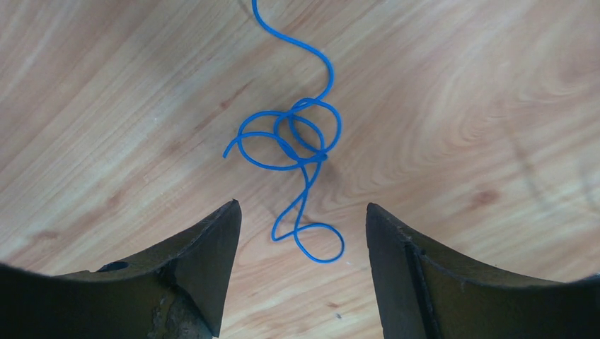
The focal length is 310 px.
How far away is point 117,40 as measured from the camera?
5.32 inches

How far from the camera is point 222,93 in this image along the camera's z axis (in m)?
0.148

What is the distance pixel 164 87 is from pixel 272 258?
0.125 m

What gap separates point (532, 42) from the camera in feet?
0.450

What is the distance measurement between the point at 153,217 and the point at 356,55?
15.0cm

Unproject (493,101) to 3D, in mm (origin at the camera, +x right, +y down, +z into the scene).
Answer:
(94, -36, 151)

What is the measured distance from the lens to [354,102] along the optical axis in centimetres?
15.1

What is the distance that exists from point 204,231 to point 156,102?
8.3cm

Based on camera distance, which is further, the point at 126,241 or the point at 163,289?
the point at 126,241

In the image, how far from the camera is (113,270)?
67 millimetres

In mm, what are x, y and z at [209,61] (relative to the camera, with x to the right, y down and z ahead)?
(-44, -51, 140)

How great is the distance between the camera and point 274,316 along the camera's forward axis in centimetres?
23.9

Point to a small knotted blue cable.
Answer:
(298,141)

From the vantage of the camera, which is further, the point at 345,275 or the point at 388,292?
the point at 345,275

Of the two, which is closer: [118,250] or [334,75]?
[334,75]

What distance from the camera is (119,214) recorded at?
0.609ft

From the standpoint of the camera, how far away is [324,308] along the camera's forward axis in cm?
23.4

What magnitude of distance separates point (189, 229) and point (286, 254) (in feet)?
0.359
